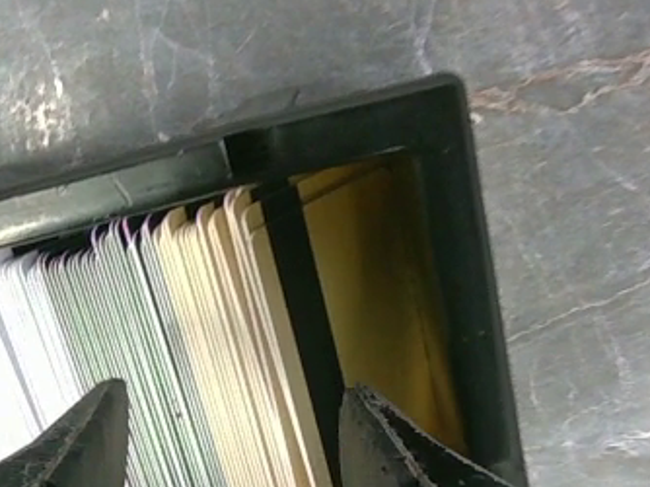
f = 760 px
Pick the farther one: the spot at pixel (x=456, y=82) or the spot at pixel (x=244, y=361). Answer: The spot at pixel (x=244, y=361).
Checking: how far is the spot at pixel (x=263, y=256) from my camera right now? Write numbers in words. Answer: Fifteen centimetres.
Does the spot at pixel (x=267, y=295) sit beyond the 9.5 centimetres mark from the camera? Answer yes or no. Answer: Yes.
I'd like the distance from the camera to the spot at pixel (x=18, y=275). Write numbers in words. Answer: Sixteen centimetres.
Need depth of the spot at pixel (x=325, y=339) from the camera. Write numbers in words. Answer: Sixteen centimetres.
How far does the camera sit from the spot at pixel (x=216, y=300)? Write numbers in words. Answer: Sixteen centimetres.
